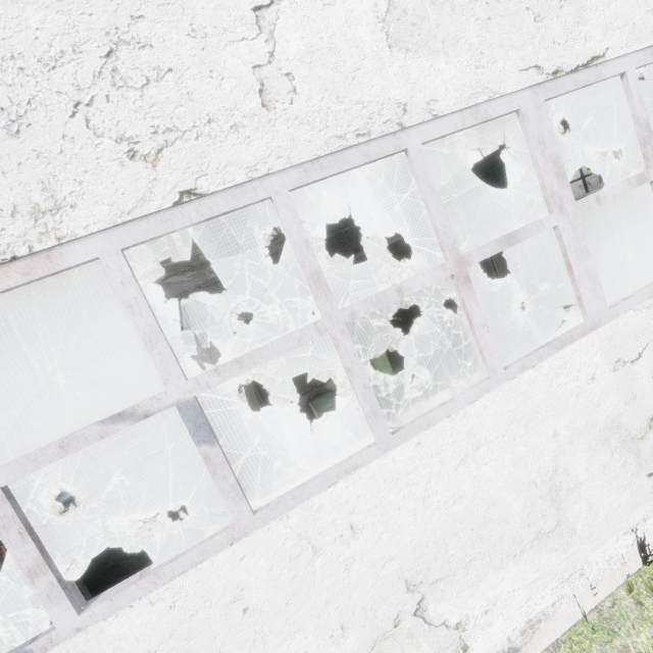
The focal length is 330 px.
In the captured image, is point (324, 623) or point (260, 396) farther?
point (260, 396)

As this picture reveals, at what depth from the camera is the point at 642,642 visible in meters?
3.08

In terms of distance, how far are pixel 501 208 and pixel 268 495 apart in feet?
82.7

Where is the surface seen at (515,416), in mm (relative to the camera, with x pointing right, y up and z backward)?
(1831, -873, -3158)

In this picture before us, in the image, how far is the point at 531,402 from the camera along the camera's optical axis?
10.5ft

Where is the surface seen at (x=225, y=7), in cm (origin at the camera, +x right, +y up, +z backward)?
(-74, 236, -241)

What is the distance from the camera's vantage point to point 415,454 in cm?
289

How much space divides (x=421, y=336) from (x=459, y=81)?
13.4 metres

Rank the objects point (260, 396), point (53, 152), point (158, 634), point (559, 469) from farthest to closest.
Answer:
1. point (260, 396)
2. point (559, 469)
3. point (158, 634)
4. point (53, 152)

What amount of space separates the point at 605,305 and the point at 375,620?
3808 mm

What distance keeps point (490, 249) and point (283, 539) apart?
312cm

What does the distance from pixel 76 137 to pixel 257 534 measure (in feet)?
10.3

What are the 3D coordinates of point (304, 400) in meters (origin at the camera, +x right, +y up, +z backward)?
(-0.63, -2.12, -9.34)

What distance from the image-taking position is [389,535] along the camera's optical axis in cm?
285

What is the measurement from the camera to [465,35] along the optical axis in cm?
292

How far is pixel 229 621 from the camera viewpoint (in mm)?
2523

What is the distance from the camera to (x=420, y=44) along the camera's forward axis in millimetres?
2814

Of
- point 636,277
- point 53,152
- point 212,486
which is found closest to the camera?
point 53,152

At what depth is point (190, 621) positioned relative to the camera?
2.45 m

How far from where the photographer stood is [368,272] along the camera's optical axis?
72.6 ft

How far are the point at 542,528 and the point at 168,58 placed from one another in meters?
5.21

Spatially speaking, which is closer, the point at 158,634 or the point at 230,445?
the point at 158,634

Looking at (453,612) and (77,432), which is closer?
(77,432)
